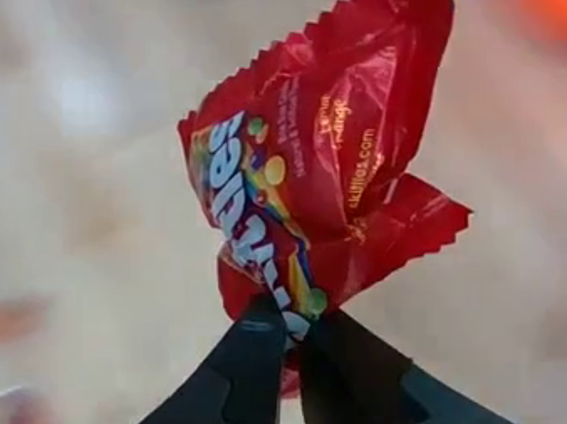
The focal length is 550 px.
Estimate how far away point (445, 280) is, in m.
0.298
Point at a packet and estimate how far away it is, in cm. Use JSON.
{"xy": [301, 134], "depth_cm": 9.3}
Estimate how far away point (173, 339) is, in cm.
30.7
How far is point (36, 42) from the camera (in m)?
0.363
